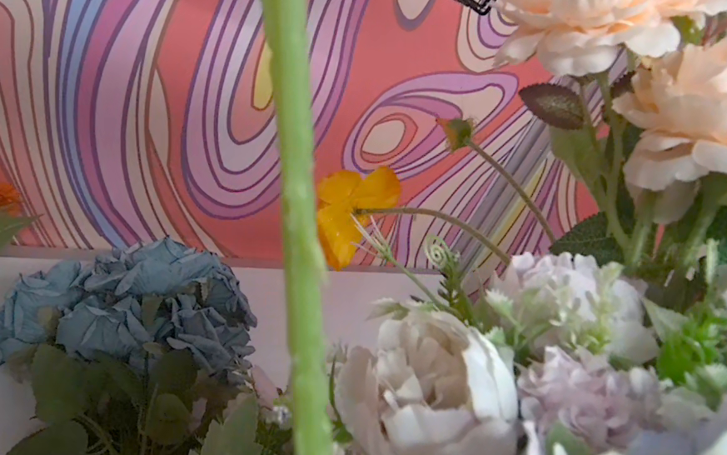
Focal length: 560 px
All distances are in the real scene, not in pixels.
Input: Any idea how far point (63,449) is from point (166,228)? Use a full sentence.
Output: distance from point (63,449) to point (166,228) is roughly 12.2 in
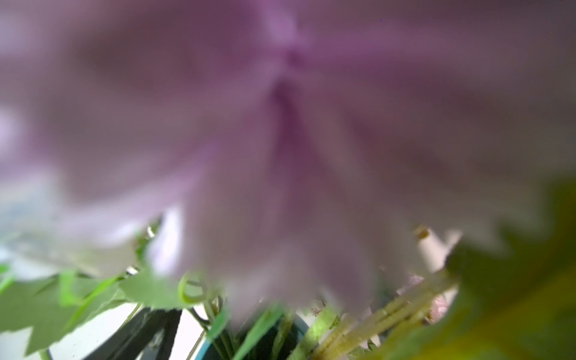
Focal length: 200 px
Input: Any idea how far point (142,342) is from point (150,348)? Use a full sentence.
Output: distance from point (142,342) to point (150,348) is roughly 0.2 in
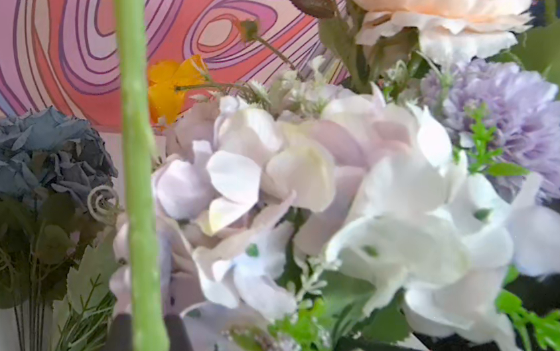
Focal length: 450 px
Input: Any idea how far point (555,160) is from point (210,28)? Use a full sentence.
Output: distance from point (555,160) to point (210,28) is roughly 23.0 in
